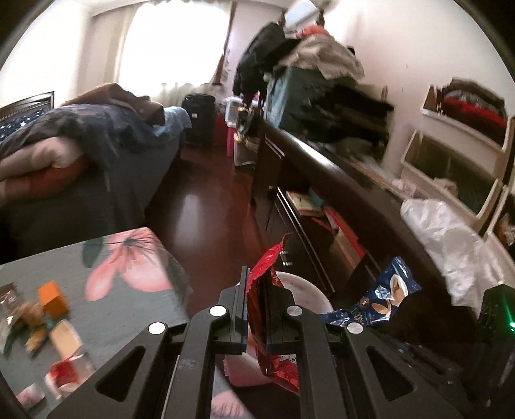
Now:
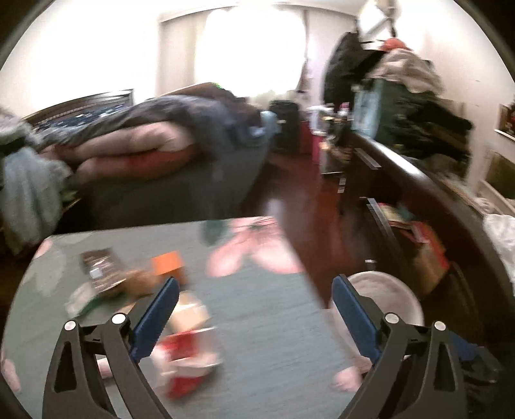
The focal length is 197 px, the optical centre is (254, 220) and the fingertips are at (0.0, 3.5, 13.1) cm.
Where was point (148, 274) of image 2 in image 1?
[36, 306]
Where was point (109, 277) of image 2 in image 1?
[14, 312]
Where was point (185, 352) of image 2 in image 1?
[67, 378]
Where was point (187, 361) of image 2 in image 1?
[68, 386]
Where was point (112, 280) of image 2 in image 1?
[15, 315]
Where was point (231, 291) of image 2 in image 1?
[105, 314]
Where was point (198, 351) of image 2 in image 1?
[76, 377]
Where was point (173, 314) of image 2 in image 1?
[57, 342]
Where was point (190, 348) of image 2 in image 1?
[70, 374]
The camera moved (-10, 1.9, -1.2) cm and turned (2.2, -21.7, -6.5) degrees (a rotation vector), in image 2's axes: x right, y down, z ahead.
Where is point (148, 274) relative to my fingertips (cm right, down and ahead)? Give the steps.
Match in image 1: (36, 306)
Lens distortion: too large to triangulate
Depth by eye ≈ 20.8 cm
Right of the camera ≈ -12.9 cm
Down from the camera ≈ 6.5 cm
Offset = (right, down, depth) − fingertips = (-12.9, 6.5, 20.8) − (0.0, 3.5, 13.1) = (-12.9, 3.0, 7.7) cm
Is that point where the fingertips would close? no
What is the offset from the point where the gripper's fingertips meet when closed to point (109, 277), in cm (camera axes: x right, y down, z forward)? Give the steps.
Match in image 1: (14, 312)
Lens distortion: too large to triangulate
Depth by eye ≈ 20.5 cm
Right of the camera ≈ -19.6 cm
Down from the camera ≈ 7.6 cm
Offset = (right, down, depth) − fingertips = (-19.6, 7.6, 20.5) − (0.0, 3.5, 13.1) = (-19.6, 4.1, 7.4) cm
Is that point where the fingertips would close? no
